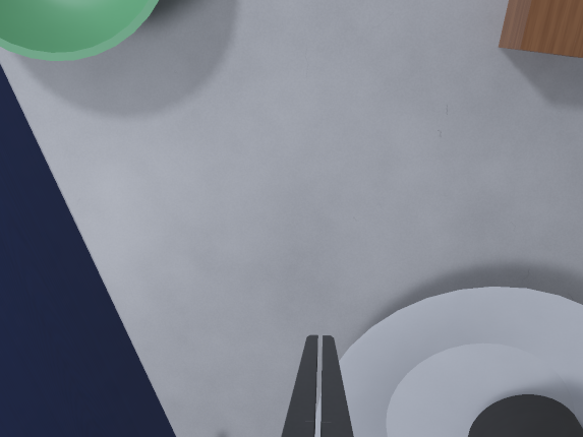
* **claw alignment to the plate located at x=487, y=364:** 7.8 cm right / 7.8 cm down.
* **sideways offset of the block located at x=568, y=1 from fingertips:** 8.3 cm right.
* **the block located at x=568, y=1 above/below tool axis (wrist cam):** 8.2 cm up.
